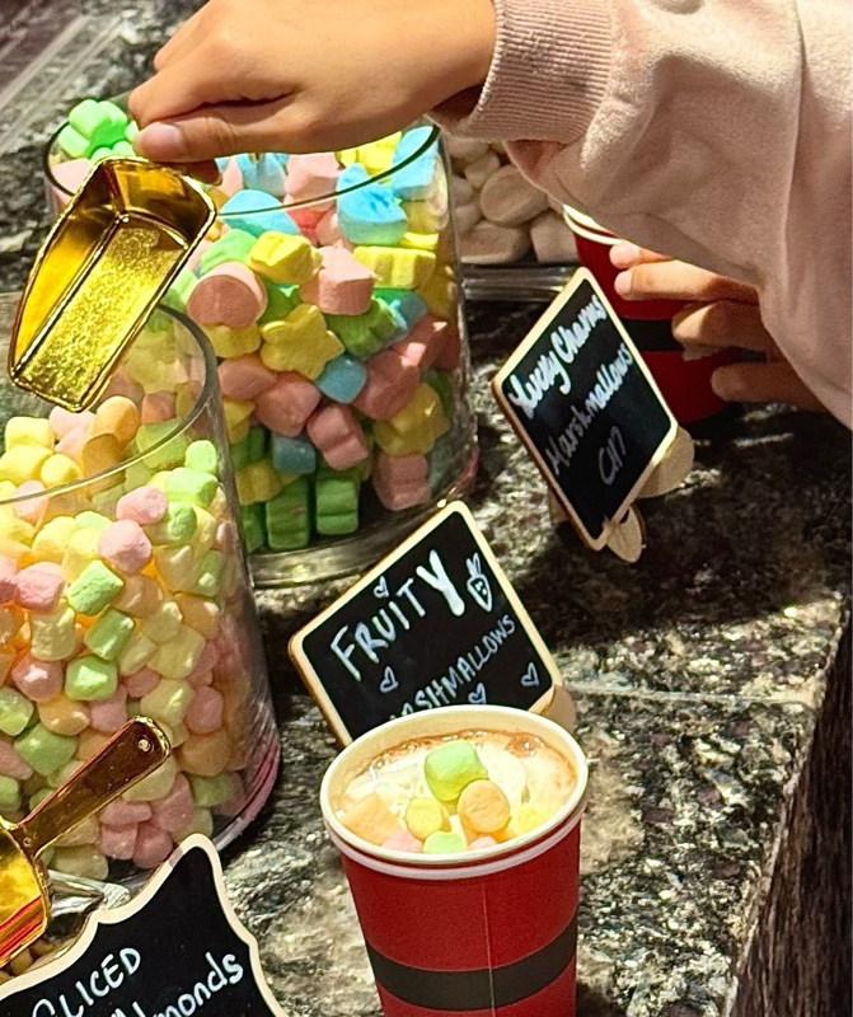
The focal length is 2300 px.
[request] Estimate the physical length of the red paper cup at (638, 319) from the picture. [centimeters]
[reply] 10.8
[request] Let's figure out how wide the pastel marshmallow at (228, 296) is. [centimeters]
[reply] 2.9
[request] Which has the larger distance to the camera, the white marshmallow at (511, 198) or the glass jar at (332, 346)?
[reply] white marshmallow
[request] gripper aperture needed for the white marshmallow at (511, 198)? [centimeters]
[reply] 2.7
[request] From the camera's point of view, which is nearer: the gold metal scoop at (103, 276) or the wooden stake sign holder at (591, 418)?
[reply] gold metal scoop
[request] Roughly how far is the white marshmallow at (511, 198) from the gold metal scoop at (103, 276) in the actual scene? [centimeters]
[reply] 33.8
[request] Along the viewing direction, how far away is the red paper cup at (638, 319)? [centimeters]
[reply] 98.4
